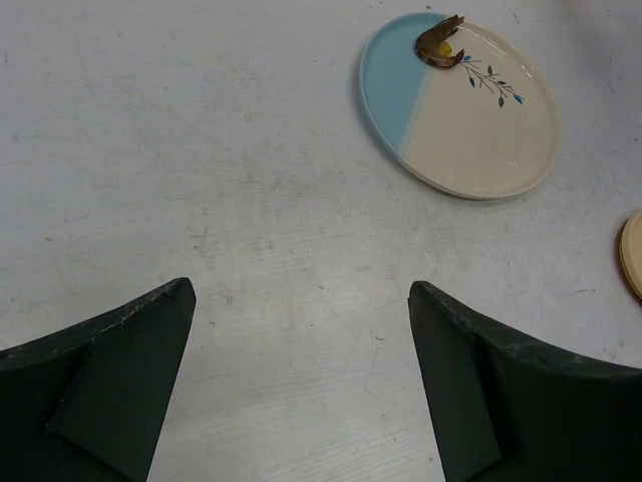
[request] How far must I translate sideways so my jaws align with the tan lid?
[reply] Right by 11.9 in.
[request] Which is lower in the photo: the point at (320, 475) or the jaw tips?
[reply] The point at (320, 475).
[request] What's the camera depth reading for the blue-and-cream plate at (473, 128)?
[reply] About 14.5 in.
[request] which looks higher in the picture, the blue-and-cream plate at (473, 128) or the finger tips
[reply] The blue-and-cream plate at (473, 128).
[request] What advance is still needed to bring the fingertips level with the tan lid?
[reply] About 6.2 in.
